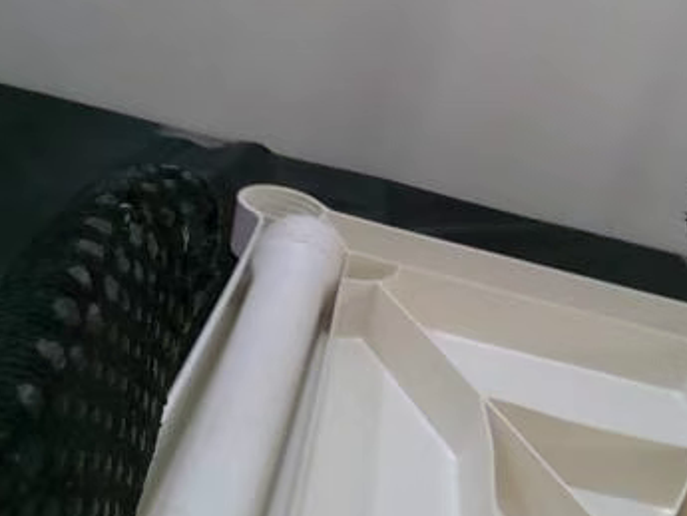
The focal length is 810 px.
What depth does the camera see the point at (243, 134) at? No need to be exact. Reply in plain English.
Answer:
The range from the camera to the point at (243, 134) is 25in.
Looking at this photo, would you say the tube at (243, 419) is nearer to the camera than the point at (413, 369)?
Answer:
yes
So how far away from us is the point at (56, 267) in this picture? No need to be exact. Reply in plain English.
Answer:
As far as I can tell, the point at (56, 267) is 3in from the camera.
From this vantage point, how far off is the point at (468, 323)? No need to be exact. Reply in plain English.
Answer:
The distance between the camera and the point at (468, 323) comes out to 16in.
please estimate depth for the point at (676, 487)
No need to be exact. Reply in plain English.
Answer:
Seen from the camera, the point at (676, 487) lies at a depth of 13in.
